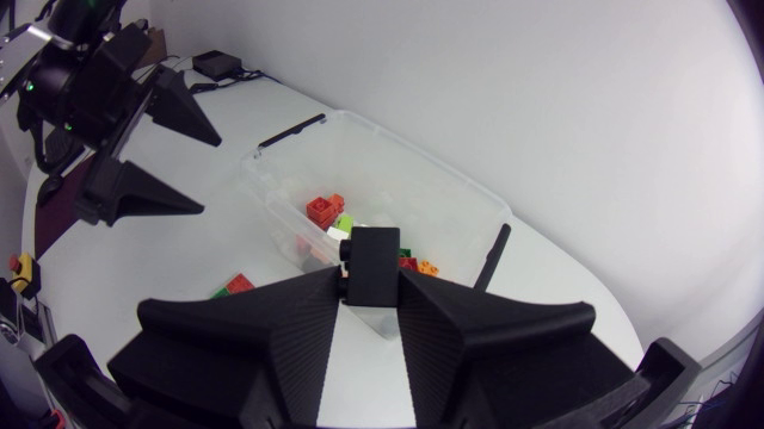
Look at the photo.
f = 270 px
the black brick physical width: 0.020m
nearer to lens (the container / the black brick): the black brick
